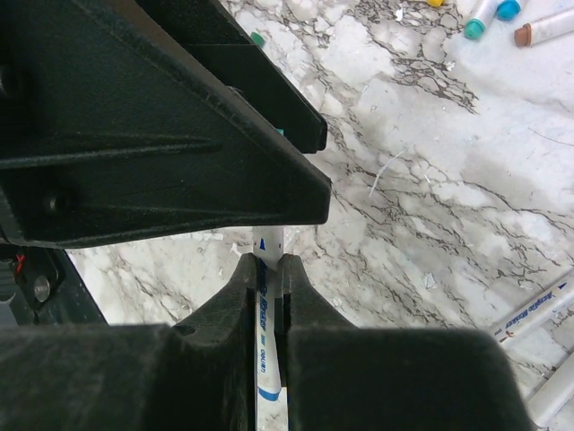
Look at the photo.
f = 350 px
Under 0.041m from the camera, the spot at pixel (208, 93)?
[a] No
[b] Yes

[a]

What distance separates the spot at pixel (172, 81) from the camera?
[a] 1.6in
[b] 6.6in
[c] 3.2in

[c]

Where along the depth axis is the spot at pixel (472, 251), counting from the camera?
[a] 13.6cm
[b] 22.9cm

[b]

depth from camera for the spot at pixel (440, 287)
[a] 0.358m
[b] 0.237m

[b]

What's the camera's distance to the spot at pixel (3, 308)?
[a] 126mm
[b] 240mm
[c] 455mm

[c]

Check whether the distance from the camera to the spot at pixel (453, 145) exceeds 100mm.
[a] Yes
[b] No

[a]

